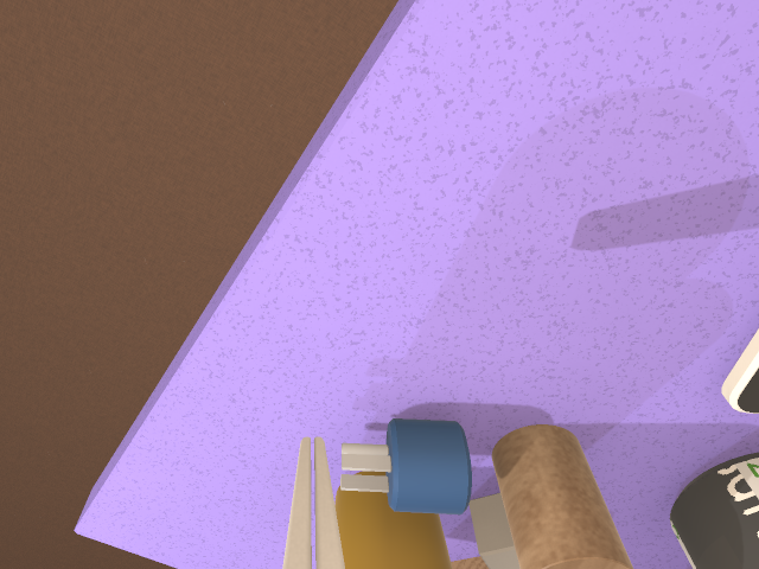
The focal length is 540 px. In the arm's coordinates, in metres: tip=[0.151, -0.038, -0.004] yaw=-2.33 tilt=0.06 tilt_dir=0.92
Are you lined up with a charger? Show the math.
Charger: pixel (414, 467)
Going straight down, the gripper lands at: (323, 280)
Gap right in the image ≈ 0.034 m
Gap up in the image ≈ -0.062 m
Image right, in the arm's axes = (cos(yaw), sin(yaw)) = (cos(-2.33), sin(-2.33)) = (-0.688, -0.725)
Image up, in the arm's axes = (-sin(yaw), cos(yaw)) = (0.725, -0.688)
Move = gap right * image right + gap up * image up = 0.034 * (-0.688, -0.725) + (-0.062) * (0.725, -0.688) = (-0.068, 0.018) m
Target = tip + move = (0.151, -0.038) + (-0.068, 0.018) = (0.083, -0.020) m
Length of the move = sqrt((-0.068)^2 + 0.018^2) = 0.070 m
Lined up (within 0.02 m)? 0.070 >= 0.02, so no
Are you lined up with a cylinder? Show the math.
Cylinder: pixel (555, 502)
Going straight down, the gripper lands at: (323, 280)
Gap right in the image ≈ 0.084 m
Gap up in the image ≈ -0.070 m
Image right, in the arm's axes = (cos(yaw), sin(yaw)) = (cos(-2.33), sin(-2.33)) = (-0.688, -0.725)
Image up, in the arm's axes = (-sin(yaw), cos(yaw)) = (0.725, -0.688)
Move = gap right * image right + gap up * image up = 0.084 * (-0.688, -0.725) + (-0.070) * (0.725, -0.688) = (-0.109, -0.013) m
Target = tip + move = (0.151, -0.038) + (-0.109, -0.013) = (0.042, -0.051) m
Length of the move = sqrt((-0.109)^2 + (-0.013)^2) = 0.110 m
Lined up (within 0.02 m)? 0.110 >= 0.02, so no
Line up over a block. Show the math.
Block: pixel (493, 532)
Going straight down, the gripper lands at: (323, 280)
Gap right in the image ≈ 0.075 m
Gap up in the image ≈ -0.118 m
Image right, in the arm's axes = (cos(yaw), sin(yaw)) = (cos(-2.33), sin(-2.33)) = (-0.688, -0.725)
Image up, in the arm's axes = (-sin(yaw), cos(yaw)) = (0.725, -0.688)
Move = gap right * image right + gap up * image up = 0.075 * (-0.688, -0.725) + (-0.118) * (0.725, -0.688) = (-0.137, 0.027) m
Target = tip + move = (0.151, -0.038) + (-0.137, 0.027) = (0.014, -0.011) m
Length of the move = sqrt((-0.137)^2 + 0.027^2) = 0.140 m
Already lined up (within 0.02 m)? 0.140 >= 0.02, so no
